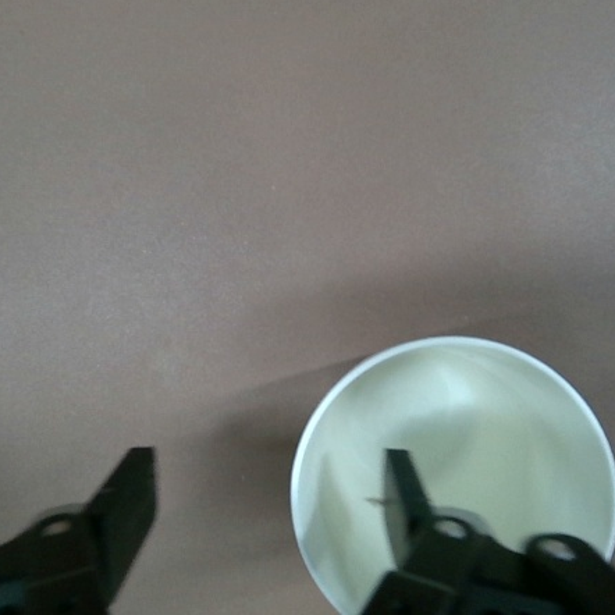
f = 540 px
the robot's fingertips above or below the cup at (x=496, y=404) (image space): Below.
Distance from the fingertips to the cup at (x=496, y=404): 0.087 meters.
